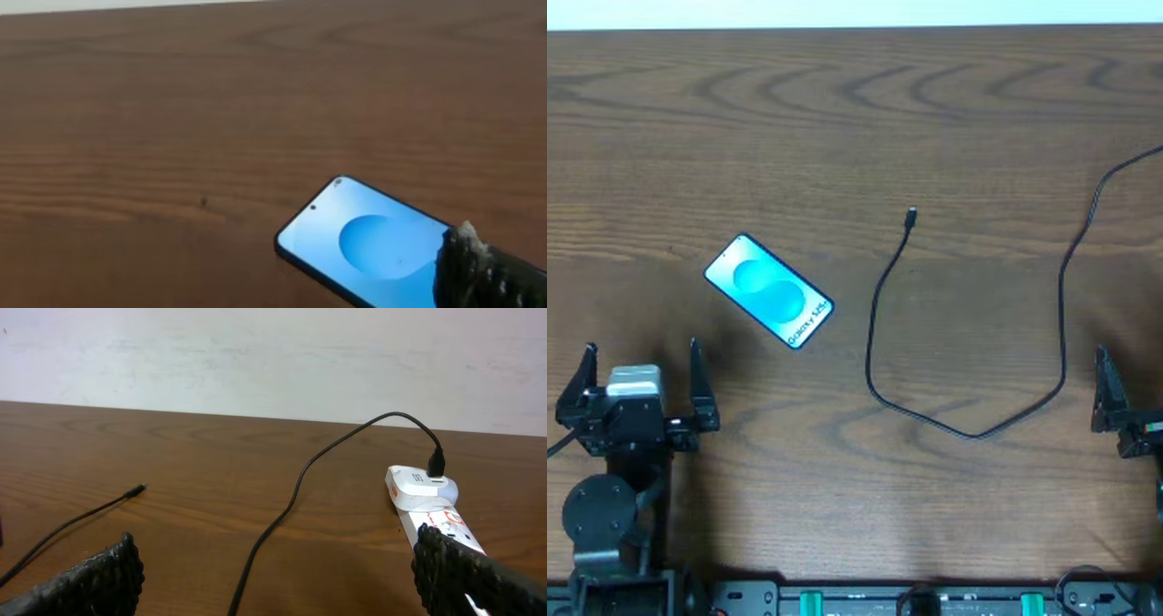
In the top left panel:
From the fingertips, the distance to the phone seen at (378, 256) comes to 8.4in.
